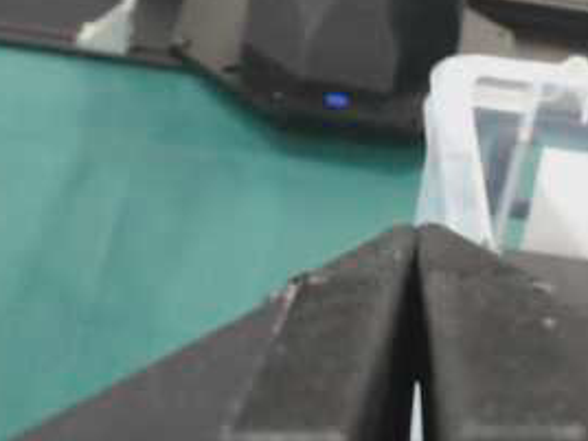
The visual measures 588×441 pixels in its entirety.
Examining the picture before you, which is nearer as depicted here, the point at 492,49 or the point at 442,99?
the point at 442,99

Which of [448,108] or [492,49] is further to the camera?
[492,49]

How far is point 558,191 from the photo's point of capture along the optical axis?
0.528 metres

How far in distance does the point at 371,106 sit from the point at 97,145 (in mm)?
145

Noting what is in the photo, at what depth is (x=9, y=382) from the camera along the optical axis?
0.553m

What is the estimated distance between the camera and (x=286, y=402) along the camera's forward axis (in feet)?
0.330

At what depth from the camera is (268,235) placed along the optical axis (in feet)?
2.177

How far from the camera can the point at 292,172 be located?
71.7cm

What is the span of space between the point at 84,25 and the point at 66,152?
157 millimetres

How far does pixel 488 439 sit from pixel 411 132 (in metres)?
0.655

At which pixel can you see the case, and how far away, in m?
(461, 141), 0.461 m

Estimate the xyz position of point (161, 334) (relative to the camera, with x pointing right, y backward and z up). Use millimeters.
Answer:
(-54, -590, -47)

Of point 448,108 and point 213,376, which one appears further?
point 448,108

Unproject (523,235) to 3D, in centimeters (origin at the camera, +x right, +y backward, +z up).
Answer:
(8.7, -53.8, -0.6)

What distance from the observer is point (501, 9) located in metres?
0.916

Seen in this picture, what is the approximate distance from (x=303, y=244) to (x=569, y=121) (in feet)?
0.591

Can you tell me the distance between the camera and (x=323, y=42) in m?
0.759

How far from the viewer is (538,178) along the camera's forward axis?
20.65 inches
